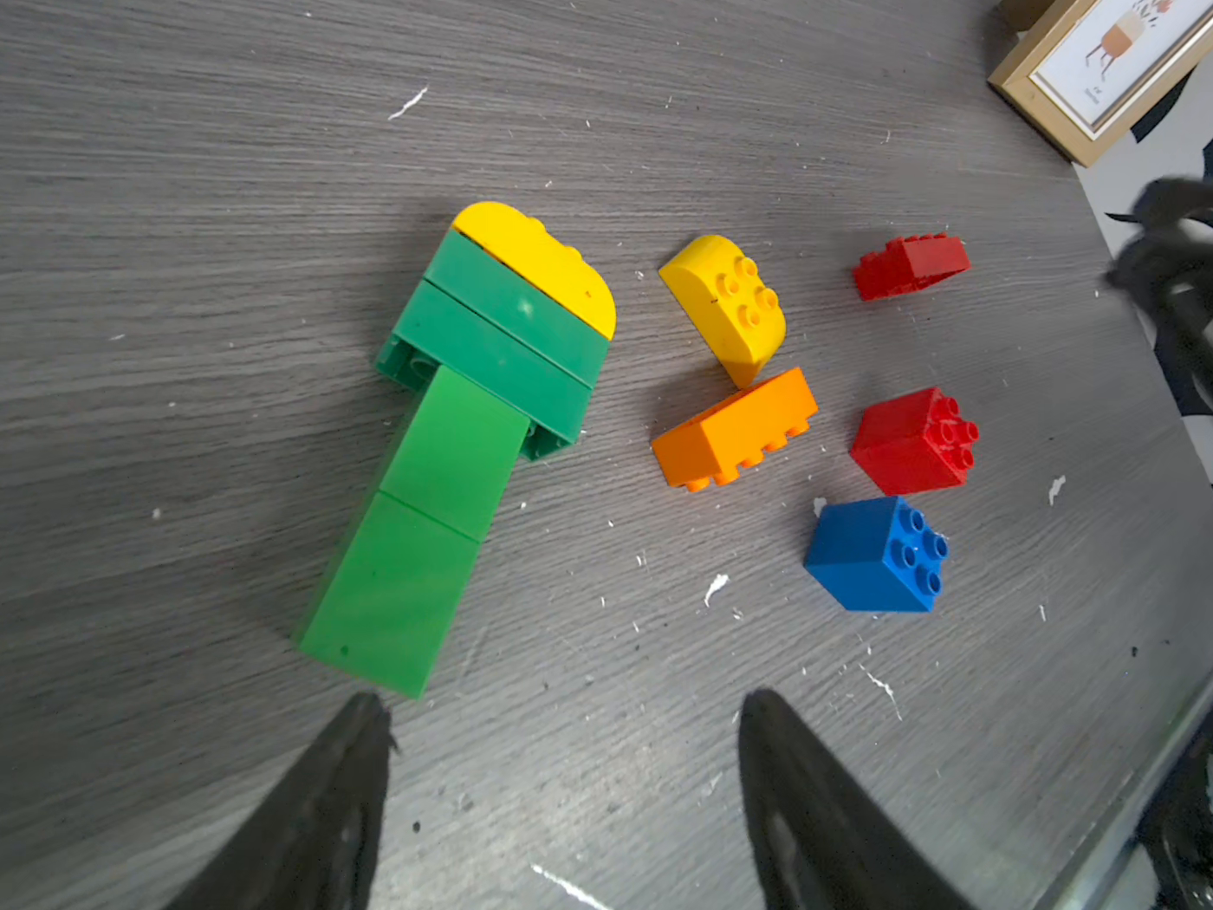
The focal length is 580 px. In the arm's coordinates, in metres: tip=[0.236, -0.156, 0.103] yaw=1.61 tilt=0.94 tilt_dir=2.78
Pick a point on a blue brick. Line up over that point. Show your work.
Blue brick: pixel (877, 555)
Going straight down, the gripper lands at: (410, 690)
Error right in the image ≈ 0.172 m
Error up in the image ≈ 0.042 m
Image right, in the arm's axes = (cos(yaw), sin(yaw)) = (cos(1.61), sin(1.61)) = (-0.039, 0.999)
Image up, in the arm's axes = (-sin(yaw), cos(yaw)) = (-0.999, -0.039)
Move = error right × image right + error up × image up = 0.172 × (-0.039, 0.999) + 0.042 × (-0.999, -0.039) = (-0.049, 0.170) m
New position = tip + move = (0.236, -0.156) + (-0.049, 0.170) = (0.187, 0.014) m
Distance to move = √((-0.049)² + 0.170²) = 0.177 m
Lined up already (within 0.02 m)? 0.177 ≥ 0.02, so no
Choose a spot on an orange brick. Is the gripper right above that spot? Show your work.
Orange brick: pixel (749, 425)
Going straight down, the gripper lands at: (410, 690)
Error right in the image ≈ 0.109 m
Error up in the image ≈ 0.083 m
Image right, in the arm's axes = (cos(yaw), sin(yaw)) = (cos(1.61), sin(1.61)) = (-0.039, 0.999)
Image up, in the arm's axes = (-sin(yaw), cos(yaw)) = (-0.999, -0.039)
Move = error right × image right + error up × image up = 0.109 × (-0.039, 0.999) + 0.083 × (-0.999, -0.039) = (-0.087, 0.106) m
New position = tip + move = (0.236, -0.156) + (-0.087, 0.106) = (0.149, -0.050) m
Distance to move = √((-0.087)² + 0.106²) = 0.137 m
Lined up (within 0.02 m)? 0.137 ≥ 0.02, so no
